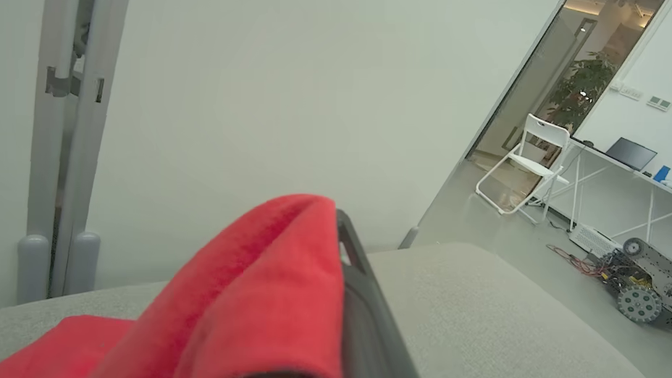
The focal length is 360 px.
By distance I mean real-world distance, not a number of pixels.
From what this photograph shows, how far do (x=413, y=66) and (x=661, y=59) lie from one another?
3.474 metres

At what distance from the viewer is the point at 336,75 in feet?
2.212

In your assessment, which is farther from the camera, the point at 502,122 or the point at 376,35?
the point at 502,122

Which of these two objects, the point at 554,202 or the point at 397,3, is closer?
the point at 397,3

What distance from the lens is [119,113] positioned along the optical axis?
0.489m

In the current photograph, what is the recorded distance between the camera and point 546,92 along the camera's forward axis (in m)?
3.952

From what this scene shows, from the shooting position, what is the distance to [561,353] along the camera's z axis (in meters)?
0.639

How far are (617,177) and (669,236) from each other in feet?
1.985

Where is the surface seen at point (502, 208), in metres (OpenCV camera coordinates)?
(1.479, 0.173, 3.257)

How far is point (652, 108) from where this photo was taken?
3.065 meters

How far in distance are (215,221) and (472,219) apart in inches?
95.65

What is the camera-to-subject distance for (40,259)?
0.524 metres

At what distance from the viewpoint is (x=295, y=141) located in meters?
0.711

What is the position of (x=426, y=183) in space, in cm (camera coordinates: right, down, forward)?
(27.8, -1.6, 110.9)

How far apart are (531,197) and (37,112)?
400.3 centimetres

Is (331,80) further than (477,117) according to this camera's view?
No

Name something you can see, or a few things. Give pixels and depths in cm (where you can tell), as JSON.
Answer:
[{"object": "seat", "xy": [500, 334], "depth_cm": 59.7}, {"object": "red clothing", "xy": [255, 292]}, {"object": "folding chair", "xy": [527, 161]}, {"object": "wheeled machine", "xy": [668, 284], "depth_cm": 214.3}]

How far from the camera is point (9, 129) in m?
0.420
